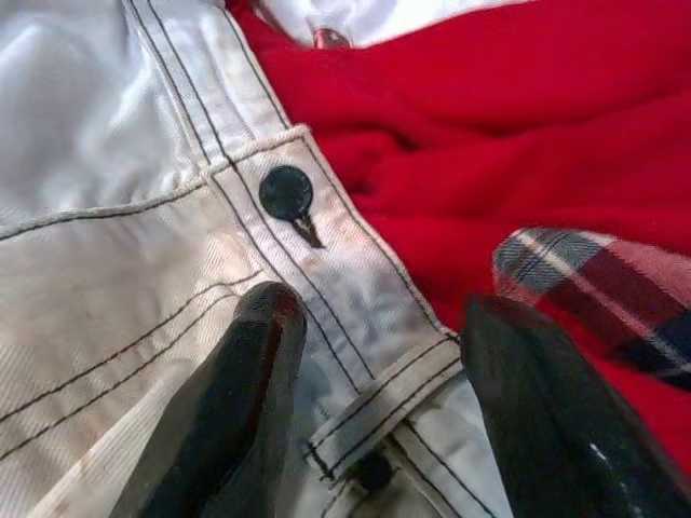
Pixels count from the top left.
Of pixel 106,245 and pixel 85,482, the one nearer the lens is pixel 85,482.
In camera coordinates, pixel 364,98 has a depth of 0.130m.
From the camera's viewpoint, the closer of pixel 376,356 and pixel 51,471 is pixel 51,471.
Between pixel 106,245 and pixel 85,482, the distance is 0.054m.
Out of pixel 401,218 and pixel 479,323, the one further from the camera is pixel 401,218.
